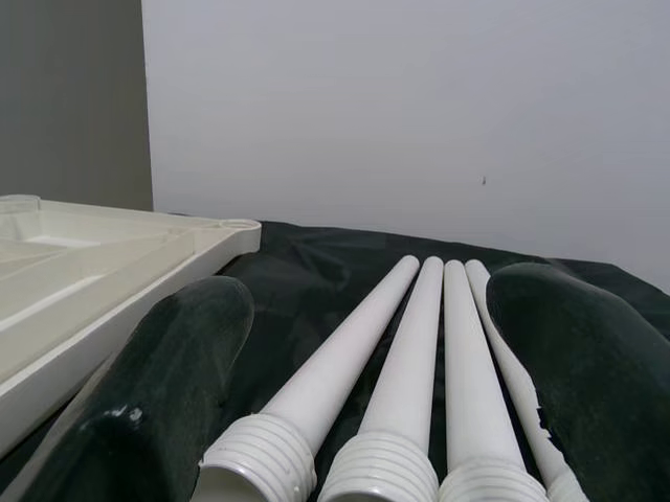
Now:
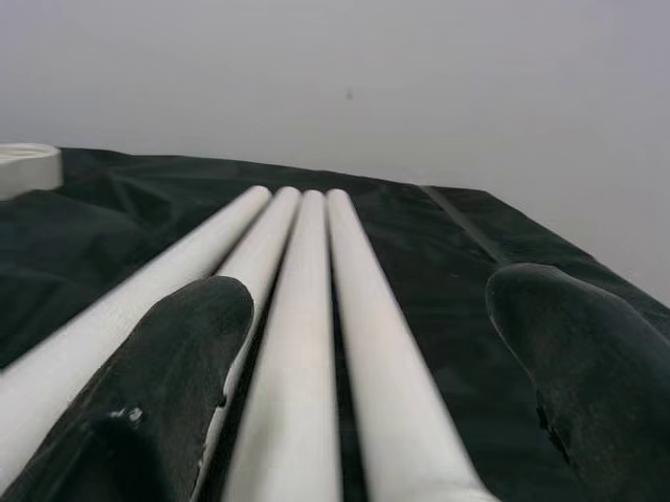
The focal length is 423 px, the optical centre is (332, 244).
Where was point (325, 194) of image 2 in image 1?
[464, 263]
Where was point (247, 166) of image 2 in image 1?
[391, 238]
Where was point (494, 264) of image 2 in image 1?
hidden
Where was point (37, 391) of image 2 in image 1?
[323, 381]
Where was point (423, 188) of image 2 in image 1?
[548, 260]
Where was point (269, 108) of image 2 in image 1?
[412, 190]
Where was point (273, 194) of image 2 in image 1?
[422, 262]
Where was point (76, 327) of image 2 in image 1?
[326, 349]
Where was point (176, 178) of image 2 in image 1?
[340, 247]
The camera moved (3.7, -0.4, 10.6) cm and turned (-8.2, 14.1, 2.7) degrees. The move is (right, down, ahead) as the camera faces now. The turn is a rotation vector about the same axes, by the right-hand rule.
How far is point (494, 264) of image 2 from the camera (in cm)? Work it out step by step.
In image 1: hidden, so can't triangulate
Estimated depth ≈ 36.5 cm
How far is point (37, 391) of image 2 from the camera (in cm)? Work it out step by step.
In image 1: (323, 381)
Lens distortion: small
Without the rotation = (323, 381) rotated by (8.2, -14.1, -2.7) degrees = (223, 323)
Parallax in x = 223 - 37 = 186 px
Pixels from centre = 223 - 332 = -109 px
Depth = (focal length × move right - pixels from centre × move ahead) / parallax = (423 × 3.7 - (-109) × 10.6) / 186 = (1565.1 - (-1155.4)) / 186 = 2720.5 / 186 = 14.6 cm
